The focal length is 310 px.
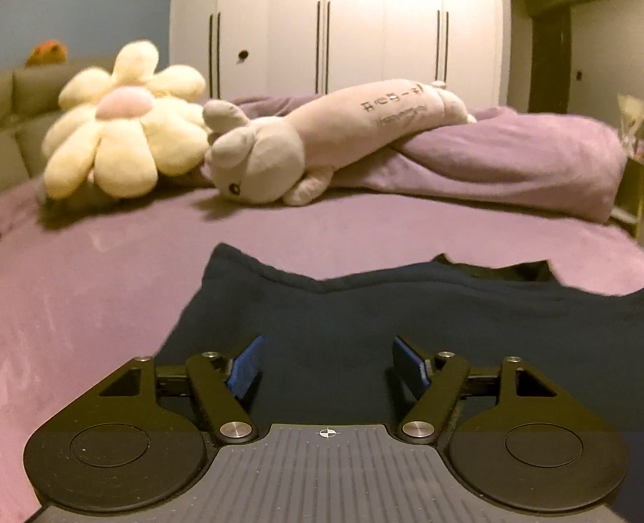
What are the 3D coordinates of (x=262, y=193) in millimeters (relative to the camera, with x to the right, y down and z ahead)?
(-106, -120, 537)

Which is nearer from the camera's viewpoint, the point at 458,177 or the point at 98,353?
the point at 98,353

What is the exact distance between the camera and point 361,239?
17.19 inches

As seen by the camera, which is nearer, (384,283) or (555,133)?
(384,283)

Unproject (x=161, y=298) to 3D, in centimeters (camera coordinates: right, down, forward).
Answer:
(-18.2, 4.1, 31.8)

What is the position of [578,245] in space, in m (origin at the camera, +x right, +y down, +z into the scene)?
(0.456, -0.032, 0.414)

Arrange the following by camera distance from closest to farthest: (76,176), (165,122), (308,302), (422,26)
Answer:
(308,302)
(76,176)
(165,122)
(422,26)

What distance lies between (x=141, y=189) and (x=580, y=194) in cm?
91.9

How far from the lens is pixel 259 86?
1914 mm

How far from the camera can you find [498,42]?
1474 millimetres

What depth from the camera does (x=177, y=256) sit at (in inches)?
15.65

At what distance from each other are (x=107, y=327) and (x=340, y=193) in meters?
0.477

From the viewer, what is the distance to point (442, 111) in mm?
603

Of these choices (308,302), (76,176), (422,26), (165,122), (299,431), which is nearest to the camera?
(299,431)

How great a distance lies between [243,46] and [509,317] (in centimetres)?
232.1

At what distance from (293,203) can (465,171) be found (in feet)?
1.109

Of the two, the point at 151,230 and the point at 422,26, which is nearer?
the point at 151,230

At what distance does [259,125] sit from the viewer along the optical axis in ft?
1.679

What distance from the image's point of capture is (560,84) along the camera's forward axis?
2.158 meters

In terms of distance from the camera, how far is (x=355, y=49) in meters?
1.710

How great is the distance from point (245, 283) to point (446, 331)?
0.463 feet

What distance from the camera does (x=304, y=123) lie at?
1.722 ft

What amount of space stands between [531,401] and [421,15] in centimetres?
228.7
